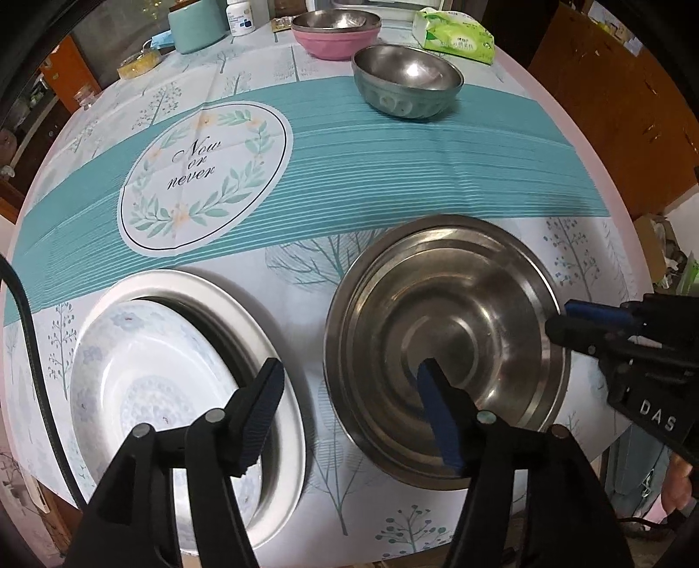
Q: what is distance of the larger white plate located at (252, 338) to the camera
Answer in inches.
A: 6.0 in
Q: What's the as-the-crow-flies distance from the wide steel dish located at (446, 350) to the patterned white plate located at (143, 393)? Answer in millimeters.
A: 214 mm
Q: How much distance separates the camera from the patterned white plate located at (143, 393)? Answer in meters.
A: 0.142 m
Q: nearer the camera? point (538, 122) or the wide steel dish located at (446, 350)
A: The wide steel dish located at (446, 350)
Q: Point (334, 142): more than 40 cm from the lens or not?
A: No
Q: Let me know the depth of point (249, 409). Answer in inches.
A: 3.1 in
